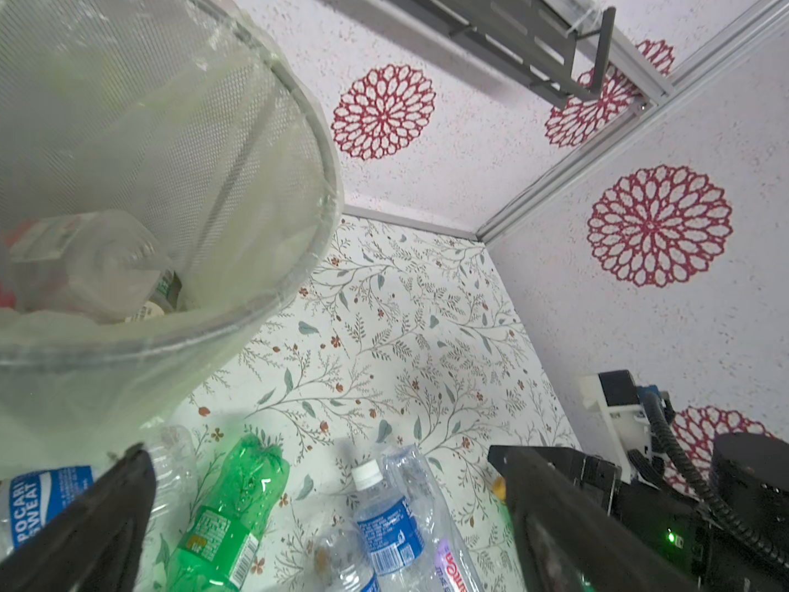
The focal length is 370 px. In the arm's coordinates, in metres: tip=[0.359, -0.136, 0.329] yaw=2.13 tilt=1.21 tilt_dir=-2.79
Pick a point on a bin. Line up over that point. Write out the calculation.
Bin: at (94, 72)
Going straight down, the gripper lands at: (153, 548)
Error right in the picture: about -0.146 m
Error up in the picture: about 0.251 m
Picture right, in the arm's axes = (cos(yaw), sin(yaw)) = (cos(2.13), sin(2.13)) = (-0.531, 0.848)
Picture up, in the arm's axes = (-sin(yaw), cos(yaw)) = (-0.848, -0.531)
Move = error right * picture right + error up * picture up = -0.146 * (-0.531, 0.848) + 0.251 * (-0.848, -0.531) = (-0.135, -0.257) m
New position = tip + move = (0.359, -0.136) + (-0.135, -0.257) = (0.224, -0.393) m
Distance to move = sqrt((-0.135)^2 + (-0.257)^2) = 0.290 m
Lined up to begin with (within 0.02 m)? 0.290 >= 0.02, so no
